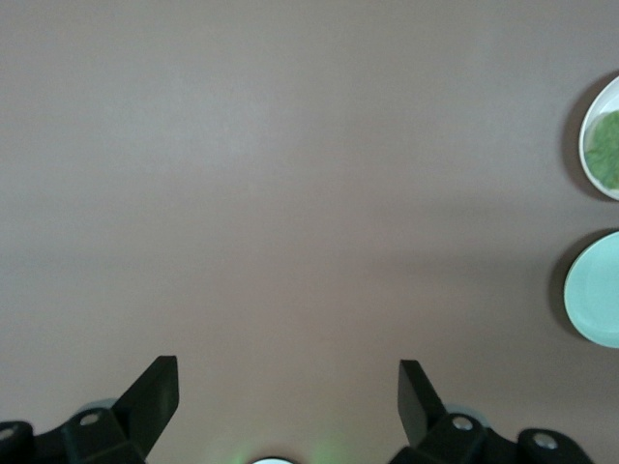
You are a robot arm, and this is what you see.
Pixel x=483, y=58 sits 21.8 inches from the camera.
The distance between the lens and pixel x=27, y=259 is 26.1 inches.
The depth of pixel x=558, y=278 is 24.2 inches.
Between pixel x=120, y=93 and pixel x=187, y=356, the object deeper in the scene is pixel x=187, y=356.
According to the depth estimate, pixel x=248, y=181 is 24.1 inches from the camera.
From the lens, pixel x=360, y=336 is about 25.8 inches away.
